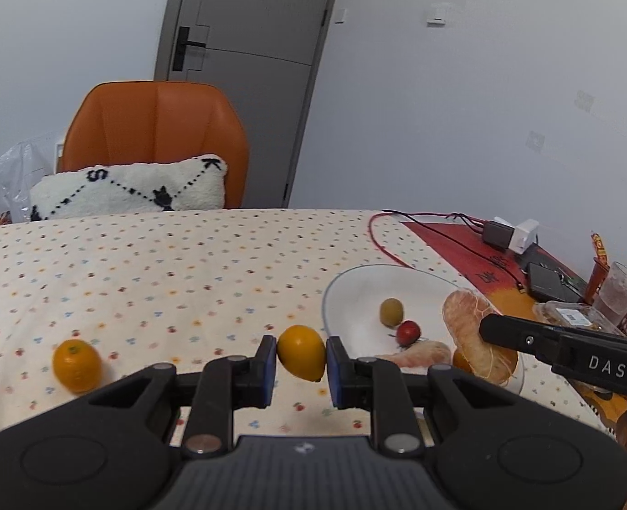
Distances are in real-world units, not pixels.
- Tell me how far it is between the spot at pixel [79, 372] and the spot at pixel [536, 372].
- 44.8 centimeters
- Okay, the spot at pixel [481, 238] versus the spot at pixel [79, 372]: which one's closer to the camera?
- the spot at pixel [79, 372]
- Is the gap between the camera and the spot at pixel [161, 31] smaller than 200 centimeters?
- yes
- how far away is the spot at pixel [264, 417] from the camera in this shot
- 22.0 centimeters
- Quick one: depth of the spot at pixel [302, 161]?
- 196.3 centimeters
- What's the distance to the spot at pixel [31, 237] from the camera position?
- 32.0 centimeters
